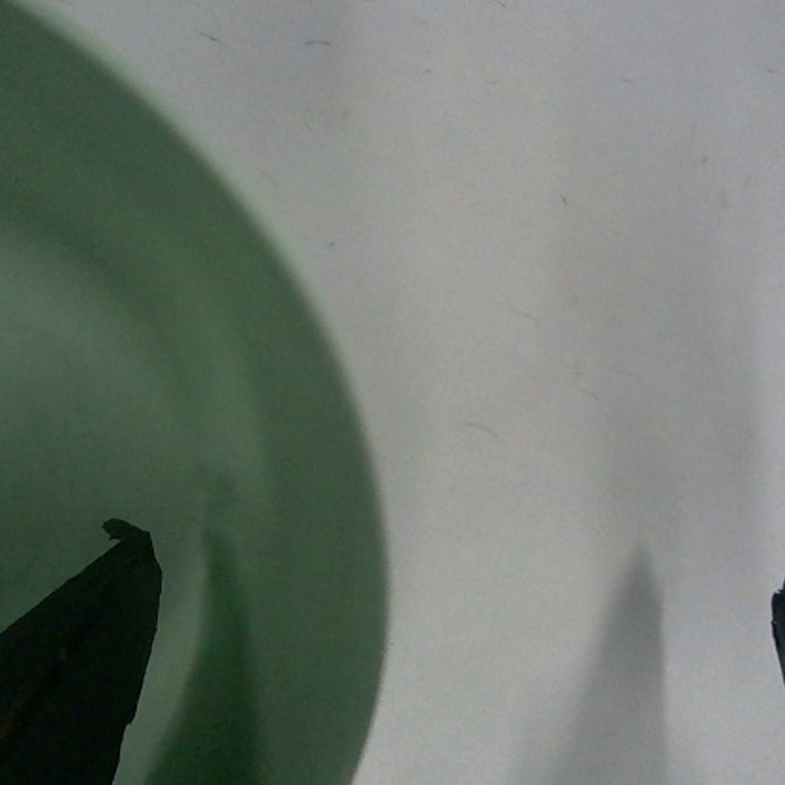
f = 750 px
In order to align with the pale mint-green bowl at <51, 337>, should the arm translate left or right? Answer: Should be left.
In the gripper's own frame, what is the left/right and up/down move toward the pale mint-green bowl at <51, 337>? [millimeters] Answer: It's 54mm left and 29mm up in the gripper's frame.
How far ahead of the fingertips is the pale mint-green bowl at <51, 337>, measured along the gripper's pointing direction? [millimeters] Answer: About 8mm, forward only.
